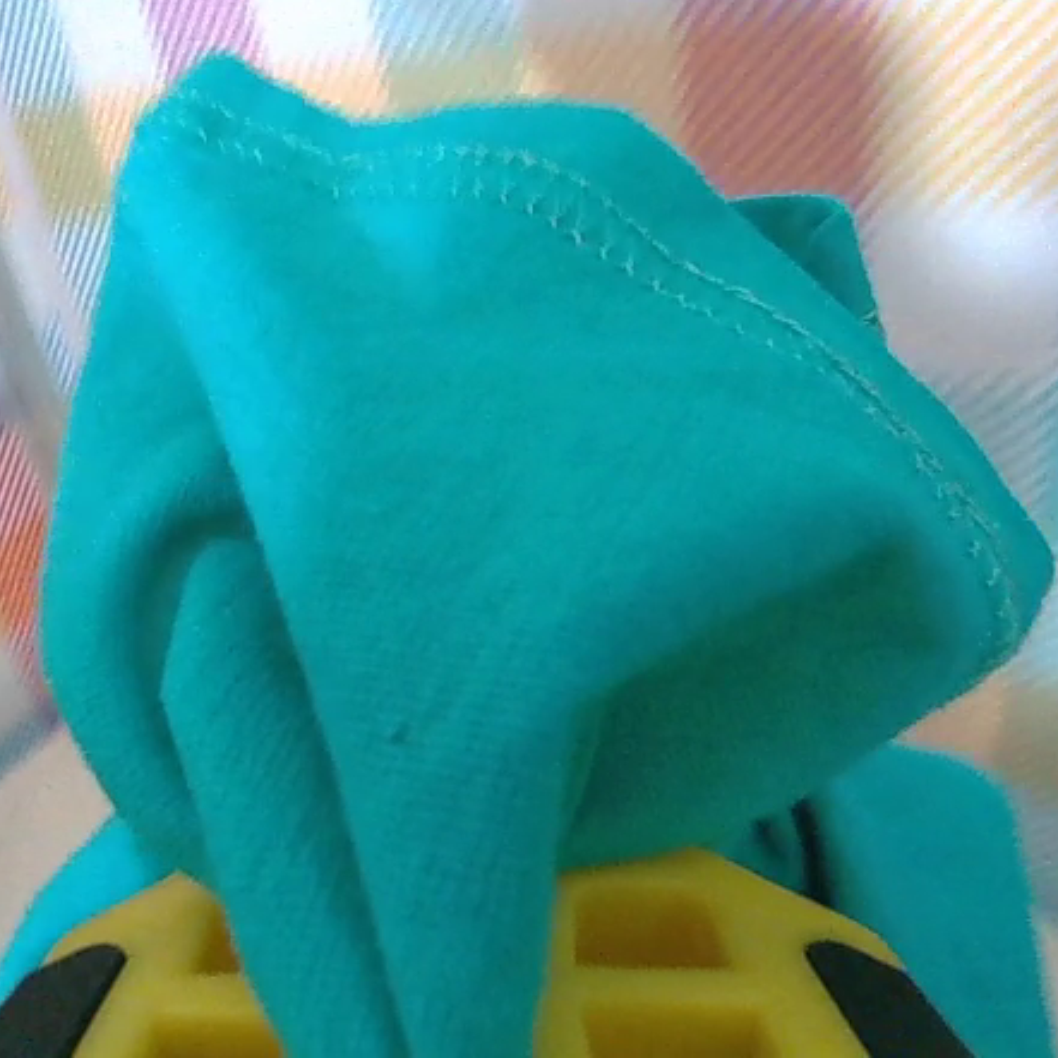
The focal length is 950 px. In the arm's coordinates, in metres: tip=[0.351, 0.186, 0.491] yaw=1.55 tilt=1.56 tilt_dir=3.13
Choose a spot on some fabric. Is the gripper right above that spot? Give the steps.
Fabric: pixel (517, 531)
Going straight down, the gripper lands at: (459, 840)
Offset right in the image ≈ 0.009 m
Offset up in the image ≈ -0.014 m (as if seen from straight overhead; perspective puts the point's pixel above the landing spot)
Image right, in the arm's axes = (cos(yaw), sin(yaw)) = (cos(1.55), sin(1.55)) = (0.021, 1.000)
Image up, in the arm's axes = (-sin(yaw), cos(yaw)) = (-1.000, 0.021)
Move = offset right * image right + offset up * image up = 0.009 * (0.021, 1.000) + (-0.014) * (-1.000, 0.021) = (0.014, 0.009) m
Target = tip + move = (0.351, 0.186) + (0.014, 0.009) = (0.365, 0.195) m
Length of the move = sqrt(0.014^2 + 0.009^2) = 0.017 m
Lined up (within 0.02 m)? 0.017 < 0.02, so yes
